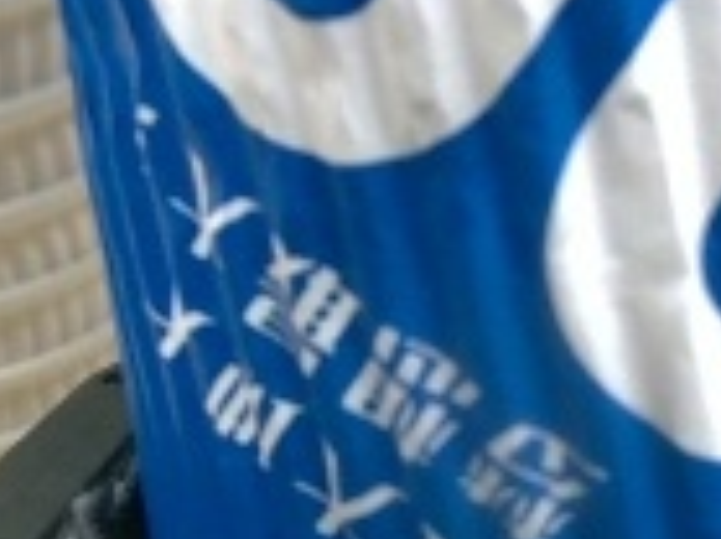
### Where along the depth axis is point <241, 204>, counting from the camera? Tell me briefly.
Point <241, 204> sits about 5.2 cm away.

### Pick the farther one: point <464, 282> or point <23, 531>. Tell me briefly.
Point <23, 531> is further away.

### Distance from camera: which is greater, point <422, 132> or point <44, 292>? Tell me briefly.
Point <44, 292>, it's more distant.

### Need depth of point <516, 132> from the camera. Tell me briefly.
Somewhere near 4.5 cm.

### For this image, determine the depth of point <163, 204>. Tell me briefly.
5.5 cm.

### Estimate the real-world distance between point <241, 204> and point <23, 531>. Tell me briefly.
3.0 cm

